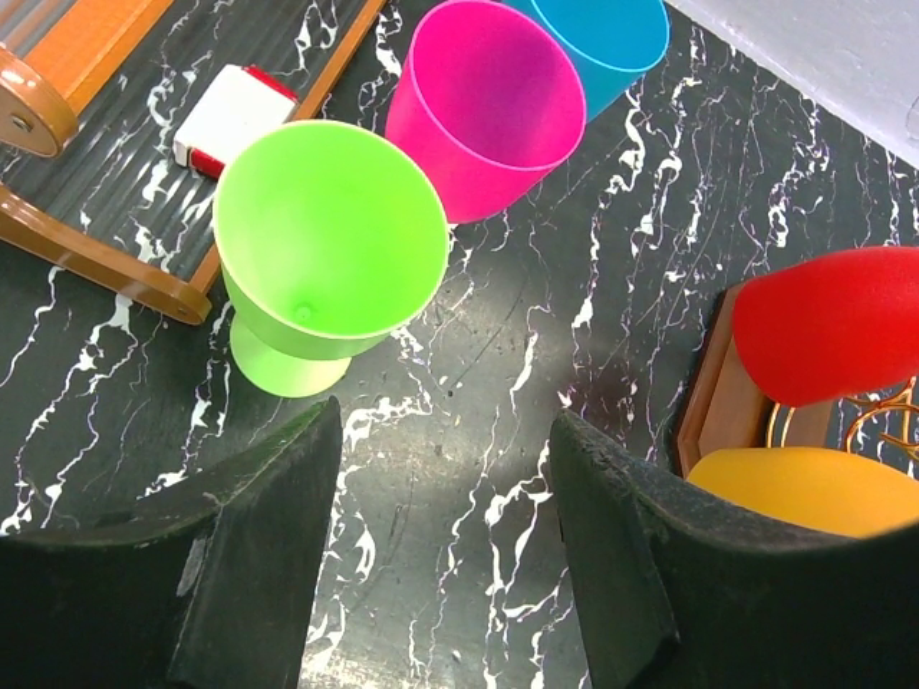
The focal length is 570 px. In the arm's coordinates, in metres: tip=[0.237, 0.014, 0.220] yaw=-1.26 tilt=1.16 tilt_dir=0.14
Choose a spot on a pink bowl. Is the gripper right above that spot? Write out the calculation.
Pink bowl: pixel (490, 108)
Where the gripper would land: (320, 461)
Gap right in the image ≈ 0.056 m
Gap up in the image ≈ 0.174 m
Image right, in the arm's axes = (cos(yaw), sin(yaw)) = (cos(-1.26), sin(-1.26)) = (0.306, -0.952)
Image up, in the arm's axes = (-sin(yaw), cos(yaw)) = (0.952, 0.306)
Move = gap right × image right + gap up × image up = 0.056 × (0.306, -0.952) + 0.174 × (0.952, 0.306) = (0.183, 0.000) m
Target = tip + move = (0.237, 0.014) + (0.183, 0.000) = (0.420, 0.014) m
Length of the move = √(0.183² + 0.000²) = 0.183 m
Lined up (within 0.02 m)? 0.183 ≥ 0.02, so no
